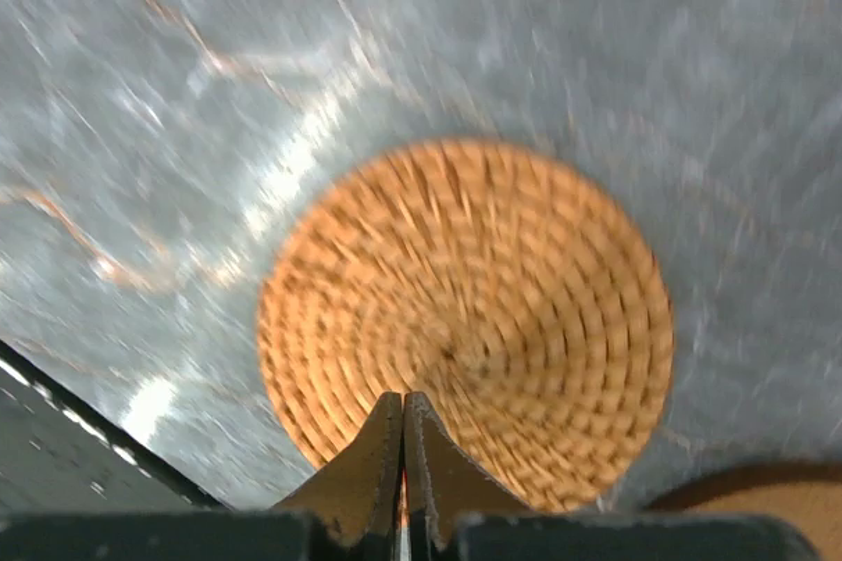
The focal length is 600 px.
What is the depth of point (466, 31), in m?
0.138
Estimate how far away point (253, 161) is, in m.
0.155
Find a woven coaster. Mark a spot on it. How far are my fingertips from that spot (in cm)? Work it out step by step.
Where the fingertips would meet: pixel (405, 404), depth ≈ 14.9 cm
Woven coaster: pixel (463, 288), depth ≈ 14.9 cm
Forward = object depth - fingertip depth = 14.9 - 14.9 = 0.0 cm
Right of the fingertips ≈ 1.4 cm
Down from the fingertips ≈ -2.9 cm
Straight-line distance = sqrt(forward^2 + right^2 + down^2) = sqrt(0.0^2 + 1.4^2 + (-2.9)^2) = 3.2 cm
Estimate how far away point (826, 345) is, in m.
0.145
